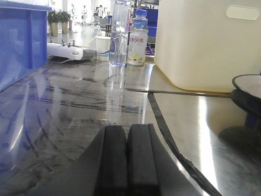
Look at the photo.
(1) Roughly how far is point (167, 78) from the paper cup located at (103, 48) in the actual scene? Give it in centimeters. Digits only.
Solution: 26.7
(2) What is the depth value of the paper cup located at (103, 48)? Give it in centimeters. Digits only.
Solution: 71.8
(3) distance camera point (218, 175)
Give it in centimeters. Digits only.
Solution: 22.9
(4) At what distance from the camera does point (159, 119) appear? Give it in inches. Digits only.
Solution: 13.5
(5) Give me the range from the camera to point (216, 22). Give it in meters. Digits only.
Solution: 0.443
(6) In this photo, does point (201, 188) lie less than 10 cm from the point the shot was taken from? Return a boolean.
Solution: False
